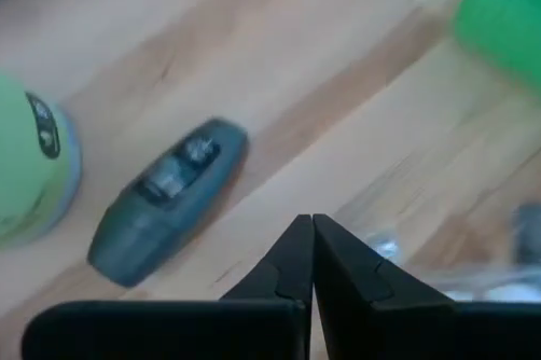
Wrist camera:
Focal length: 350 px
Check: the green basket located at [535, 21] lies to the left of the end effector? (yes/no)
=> no
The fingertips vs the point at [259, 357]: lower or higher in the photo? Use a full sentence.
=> In the photo, the fingertips appear higher than the point at [259, 357].
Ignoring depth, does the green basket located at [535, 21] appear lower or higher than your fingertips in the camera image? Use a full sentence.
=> The green basket located at [535, 21] is higher in the camera image.
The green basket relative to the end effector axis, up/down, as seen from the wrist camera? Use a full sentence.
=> In the wrist camera image, the vertical offset of the green basket from the gripper's pointing line is 6.7 cm up.
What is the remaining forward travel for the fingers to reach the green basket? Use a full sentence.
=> The remaining forward travel before the fingers are even with the green basket is 10.9 cm.
